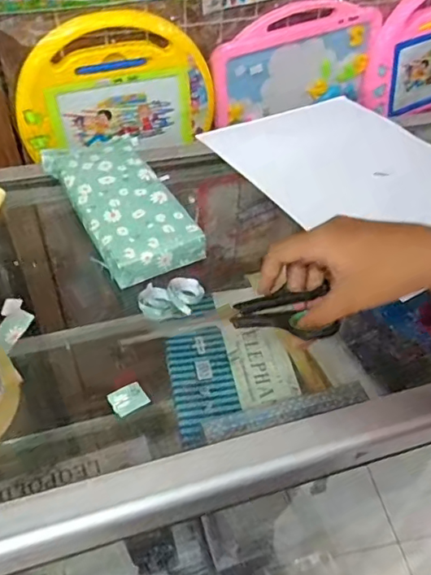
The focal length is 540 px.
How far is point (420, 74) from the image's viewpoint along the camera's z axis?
94.4cm

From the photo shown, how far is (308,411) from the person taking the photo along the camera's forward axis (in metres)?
0.521

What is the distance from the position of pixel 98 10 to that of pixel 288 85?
12.85 inches

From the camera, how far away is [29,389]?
83.7cm

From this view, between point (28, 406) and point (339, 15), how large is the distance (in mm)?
770

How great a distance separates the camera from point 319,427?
0.396 meters

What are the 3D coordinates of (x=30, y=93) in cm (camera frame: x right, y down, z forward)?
(-24.9, -26.2, 72.9)

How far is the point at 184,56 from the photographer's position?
29.50 inches

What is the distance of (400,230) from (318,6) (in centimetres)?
61.4

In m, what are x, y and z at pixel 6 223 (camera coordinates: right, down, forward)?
(-0.346, -0.107, 0.905)

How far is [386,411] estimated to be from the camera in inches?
15.46

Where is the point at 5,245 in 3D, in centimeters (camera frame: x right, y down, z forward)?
(-35.8, -7.3, 92.9)

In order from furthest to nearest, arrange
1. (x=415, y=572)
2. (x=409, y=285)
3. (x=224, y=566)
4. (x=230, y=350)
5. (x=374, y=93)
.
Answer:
(x=415, y=572) > (x=374, y=93) > (x=230, y=350) > (x=224, y=566) > (x=409, y=285)

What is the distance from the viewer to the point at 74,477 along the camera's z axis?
1.506ft

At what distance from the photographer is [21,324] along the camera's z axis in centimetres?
40.8

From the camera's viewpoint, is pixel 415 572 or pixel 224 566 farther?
pixel 415 572

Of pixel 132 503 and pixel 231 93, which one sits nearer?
pixel 132 503

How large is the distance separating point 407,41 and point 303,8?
212 mm

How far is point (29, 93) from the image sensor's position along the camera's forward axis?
729 mm

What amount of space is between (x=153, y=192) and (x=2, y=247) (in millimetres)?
533

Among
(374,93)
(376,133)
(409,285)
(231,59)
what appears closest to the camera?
(409,285)

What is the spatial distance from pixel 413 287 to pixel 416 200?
254mm

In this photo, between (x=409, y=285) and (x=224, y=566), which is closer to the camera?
(x=409, y=285)
